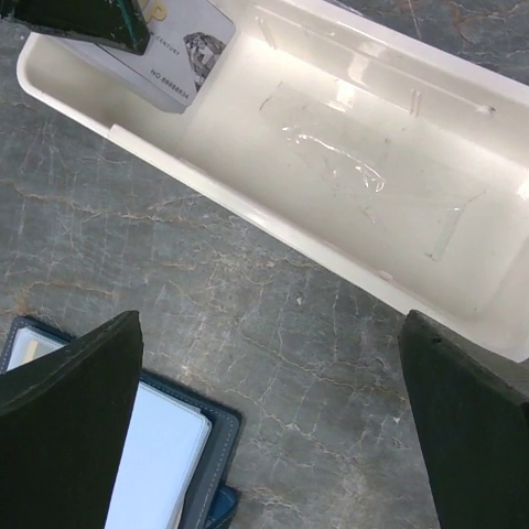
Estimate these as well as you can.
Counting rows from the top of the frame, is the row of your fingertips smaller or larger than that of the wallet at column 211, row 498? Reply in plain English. The row number is smaller for the fingertips.
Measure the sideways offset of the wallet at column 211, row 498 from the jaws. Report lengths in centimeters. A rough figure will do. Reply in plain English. Estimate: 3 cm to the left.
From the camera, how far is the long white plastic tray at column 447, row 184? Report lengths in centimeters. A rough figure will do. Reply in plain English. Close to 24 cm.
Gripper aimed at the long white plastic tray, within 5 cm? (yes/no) No
